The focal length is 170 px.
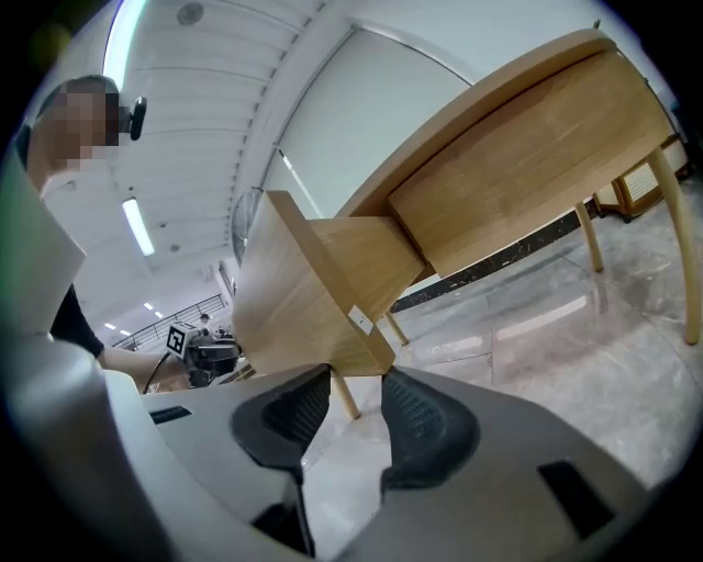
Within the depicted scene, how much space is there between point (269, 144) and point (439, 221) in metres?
2.878

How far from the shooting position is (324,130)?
1.413m

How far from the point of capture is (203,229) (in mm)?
2720

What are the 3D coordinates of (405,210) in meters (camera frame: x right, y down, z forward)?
(0.060, -0.082, 0.181)

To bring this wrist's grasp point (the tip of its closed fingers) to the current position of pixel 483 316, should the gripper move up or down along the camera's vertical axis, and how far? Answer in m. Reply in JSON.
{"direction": "down", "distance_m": 0.086}

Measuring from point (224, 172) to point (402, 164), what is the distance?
3.335 metres

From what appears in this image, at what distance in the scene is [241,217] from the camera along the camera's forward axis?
1173 millimetres

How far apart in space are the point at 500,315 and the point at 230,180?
3.718 meters

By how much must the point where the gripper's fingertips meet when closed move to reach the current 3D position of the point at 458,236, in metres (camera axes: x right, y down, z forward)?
(0.119, -0.100, 0.052)

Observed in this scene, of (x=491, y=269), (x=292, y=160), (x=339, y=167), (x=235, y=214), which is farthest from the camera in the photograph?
(x=292, y=160)

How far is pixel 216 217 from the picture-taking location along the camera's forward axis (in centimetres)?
273.8

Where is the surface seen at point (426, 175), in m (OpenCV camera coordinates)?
(0.076, -0.111, 0.150)

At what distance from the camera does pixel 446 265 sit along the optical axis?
7.12 inches

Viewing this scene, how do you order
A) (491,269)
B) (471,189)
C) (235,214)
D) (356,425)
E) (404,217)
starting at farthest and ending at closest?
1. (235,214)
2. (491,269)
3. (356,425)
4. (404,217)
5. (471,189)

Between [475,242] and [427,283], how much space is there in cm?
109.6

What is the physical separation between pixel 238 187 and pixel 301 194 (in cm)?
146.9

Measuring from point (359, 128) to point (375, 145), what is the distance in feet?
0.830

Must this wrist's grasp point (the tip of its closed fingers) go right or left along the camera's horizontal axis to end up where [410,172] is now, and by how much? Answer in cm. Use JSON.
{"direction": "right", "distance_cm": 6.6}

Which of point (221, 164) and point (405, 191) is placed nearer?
point (405, 191)

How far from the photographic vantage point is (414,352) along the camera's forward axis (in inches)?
25.34

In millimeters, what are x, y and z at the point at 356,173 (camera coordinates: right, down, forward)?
(19, -1007, 1415)

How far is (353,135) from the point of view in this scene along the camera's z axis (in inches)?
50.42

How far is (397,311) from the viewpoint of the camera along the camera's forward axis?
4.723 ft

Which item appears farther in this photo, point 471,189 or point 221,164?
point 221,164

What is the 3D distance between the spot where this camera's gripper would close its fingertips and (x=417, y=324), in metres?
0.916

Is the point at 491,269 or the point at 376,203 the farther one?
the point at 491,269

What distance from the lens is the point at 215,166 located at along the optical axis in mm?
1827
